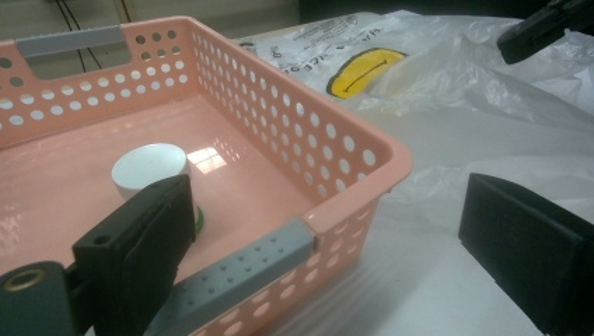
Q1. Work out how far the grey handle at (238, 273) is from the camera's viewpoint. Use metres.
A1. 0.092 m.

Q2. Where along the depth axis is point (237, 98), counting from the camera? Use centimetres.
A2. 26.8 cm.

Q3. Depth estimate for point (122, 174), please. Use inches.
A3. 6.5 in.

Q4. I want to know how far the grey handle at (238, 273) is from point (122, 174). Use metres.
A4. 0.109 m.

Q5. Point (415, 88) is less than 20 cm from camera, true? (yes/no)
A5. No.

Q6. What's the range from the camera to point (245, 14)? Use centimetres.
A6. 164.2 cm.

